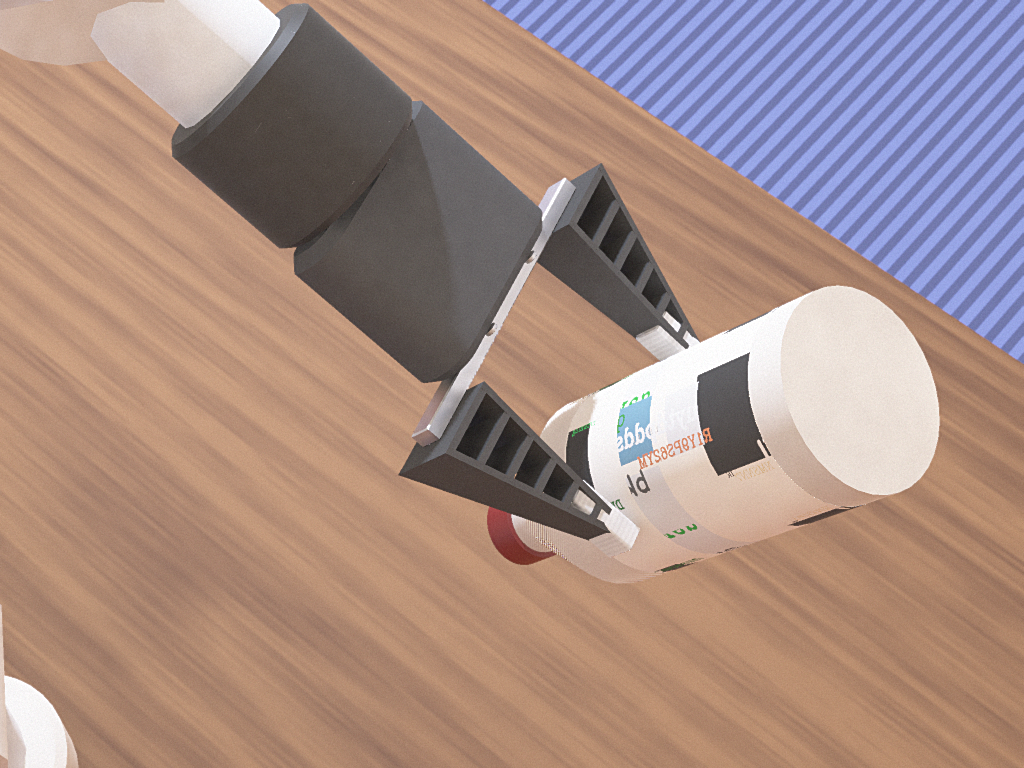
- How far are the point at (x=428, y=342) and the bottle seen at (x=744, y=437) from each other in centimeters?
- about 10.5 cm
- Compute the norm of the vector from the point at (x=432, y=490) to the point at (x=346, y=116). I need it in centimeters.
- about 35.3 cm
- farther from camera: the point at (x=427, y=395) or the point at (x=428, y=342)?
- the point at (x=427, y=395)
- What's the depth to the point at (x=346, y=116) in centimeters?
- about 69.1 cm
